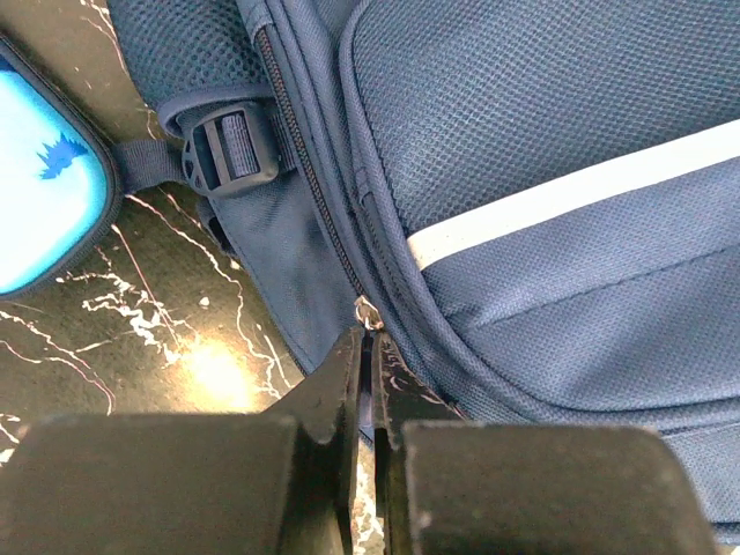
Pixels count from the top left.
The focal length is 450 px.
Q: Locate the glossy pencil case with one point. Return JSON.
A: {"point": [46, 197]}
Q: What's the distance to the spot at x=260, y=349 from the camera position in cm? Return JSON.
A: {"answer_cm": 26.7}
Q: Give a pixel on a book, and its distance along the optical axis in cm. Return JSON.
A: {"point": null, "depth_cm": null}
